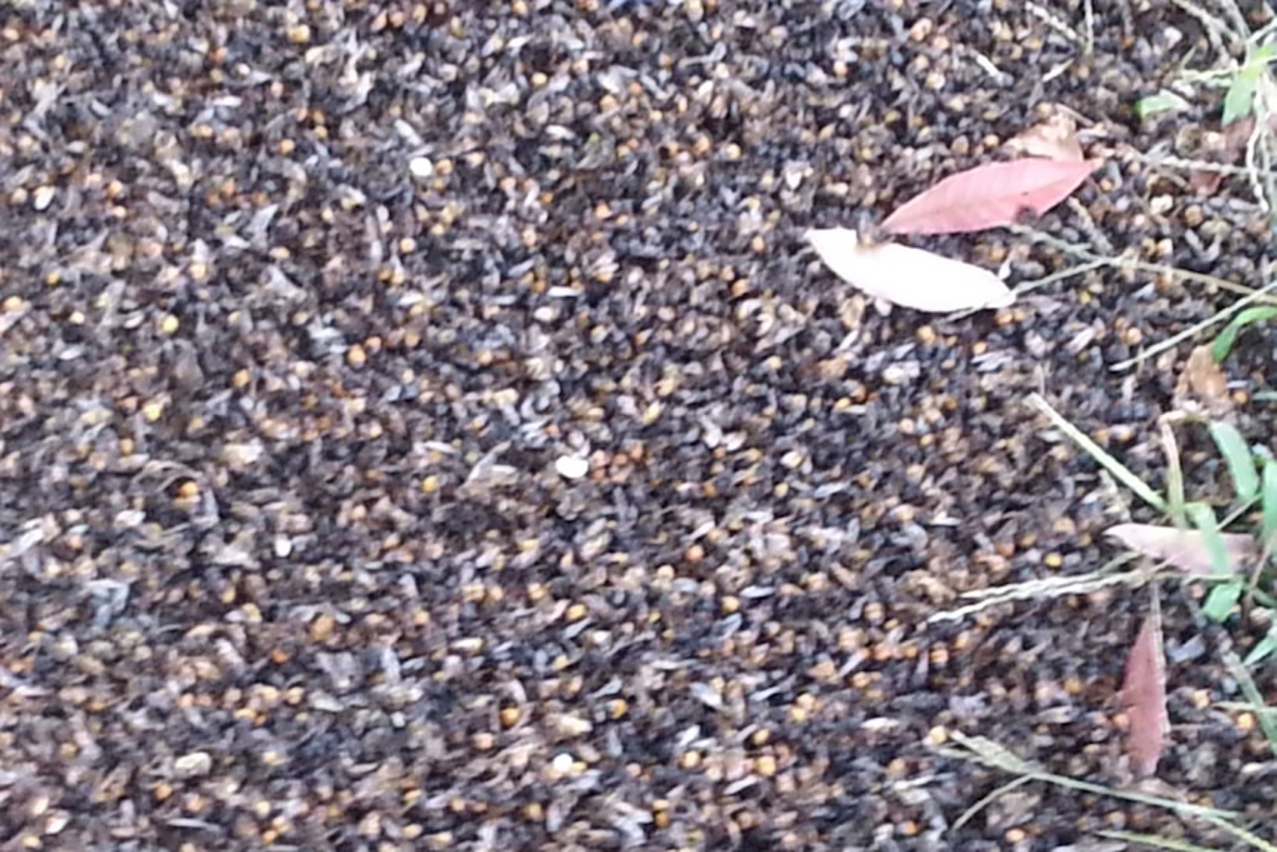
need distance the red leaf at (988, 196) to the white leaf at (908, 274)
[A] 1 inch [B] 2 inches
A
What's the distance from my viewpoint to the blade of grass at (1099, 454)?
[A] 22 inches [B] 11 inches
A
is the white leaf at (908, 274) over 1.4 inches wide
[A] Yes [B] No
B
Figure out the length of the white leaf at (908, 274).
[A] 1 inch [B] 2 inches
B
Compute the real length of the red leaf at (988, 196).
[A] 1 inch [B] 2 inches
B
